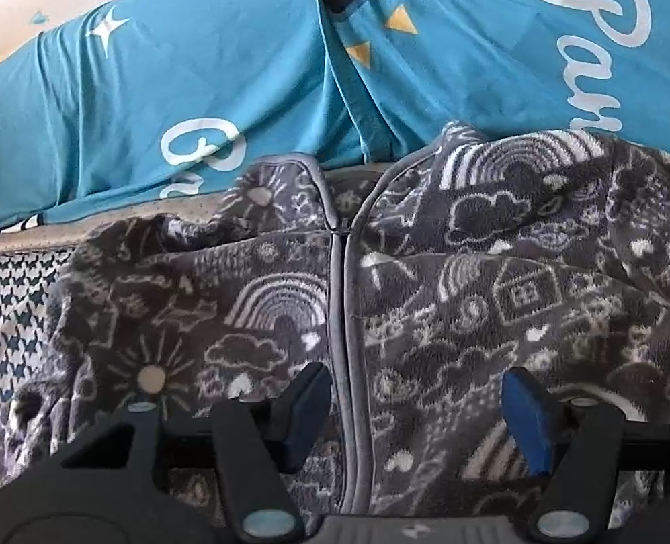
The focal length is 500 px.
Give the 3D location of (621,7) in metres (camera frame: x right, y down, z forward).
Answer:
(0.175, -0.169, 0.249)

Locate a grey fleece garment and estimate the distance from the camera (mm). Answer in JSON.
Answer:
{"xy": [478, 303], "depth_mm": 214}

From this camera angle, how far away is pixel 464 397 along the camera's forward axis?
193mm

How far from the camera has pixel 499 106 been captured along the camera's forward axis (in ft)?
0.980

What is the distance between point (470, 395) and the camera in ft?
0.624

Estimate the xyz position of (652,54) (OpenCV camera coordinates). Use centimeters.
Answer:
(20.1, -14.2, 25.6)

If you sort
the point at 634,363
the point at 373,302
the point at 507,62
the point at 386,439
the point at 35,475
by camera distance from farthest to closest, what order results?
1. the point at 507,62
2. the point at 373,302
3. the point at 386,439
4. the point at 634,363
5. the point at 35,475

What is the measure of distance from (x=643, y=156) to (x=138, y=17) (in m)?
0.356

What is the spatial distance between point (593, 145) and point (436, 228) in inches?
3.56

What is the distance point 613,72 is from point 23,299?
1.537 ft

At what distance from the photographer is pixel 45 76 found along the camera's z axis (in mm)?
364

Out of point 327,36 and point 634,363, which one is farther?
point 327,36

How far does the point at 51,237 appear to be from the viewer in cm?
39.9

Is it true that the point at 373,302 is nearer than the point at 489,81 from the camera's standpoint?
Yes

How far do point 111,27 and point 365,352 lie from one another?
0.319 m

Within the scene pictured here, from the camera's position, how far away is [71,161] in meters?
0.398

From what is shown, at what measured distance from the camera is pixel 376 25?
0.291 m

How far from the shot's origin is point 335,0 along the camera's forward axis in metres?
0.288
